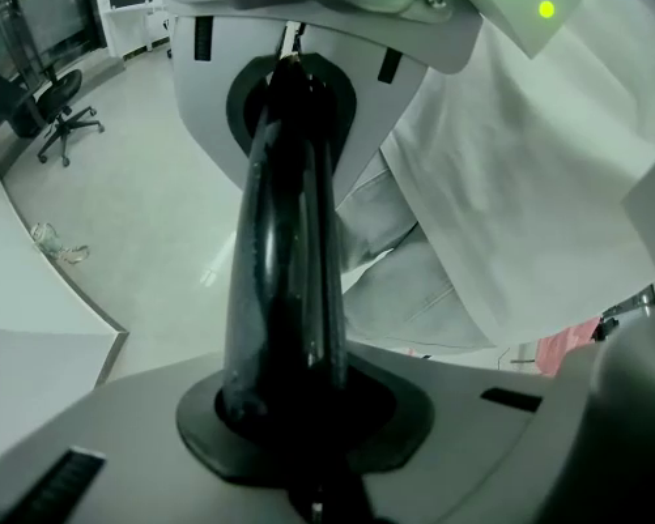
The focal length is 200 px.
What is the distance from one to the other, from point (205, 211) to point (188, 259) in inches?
11.82

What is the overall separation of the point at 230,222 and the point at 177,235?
308 millimetres

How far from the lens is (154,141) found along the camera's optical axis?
93.6cm

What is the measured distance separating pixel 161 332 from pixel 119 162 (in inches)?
46.98

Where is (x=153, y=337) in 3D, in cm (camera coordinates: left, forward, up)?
(80.5, 70.6, -38.8)

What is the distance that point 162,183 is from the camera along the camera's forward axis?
900mm

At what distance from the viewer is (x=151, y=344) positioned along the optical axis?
69.2cm

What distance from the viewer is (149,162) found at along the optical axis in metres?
0.893

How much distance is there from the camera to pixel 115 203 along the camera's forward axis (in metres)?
0.752

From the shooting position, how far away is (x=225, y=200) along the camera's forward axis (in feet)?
3.365

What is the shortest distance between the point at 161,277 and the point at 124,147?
3.593ft

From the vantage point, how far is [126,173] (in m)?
0.810

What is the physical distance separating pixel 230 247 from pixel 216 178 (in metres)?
0.487

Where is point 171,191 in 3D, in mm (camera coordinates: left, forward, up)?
(920, 914, 413)

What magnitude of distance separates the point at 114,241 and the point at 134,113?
1.251m

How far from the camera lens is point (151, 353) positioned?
68.1 centimetres

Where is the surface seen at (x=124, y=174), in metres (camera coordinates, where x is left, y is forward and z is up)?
(1.297, 0.806, 0.550)

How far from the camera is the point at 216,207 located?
998mm
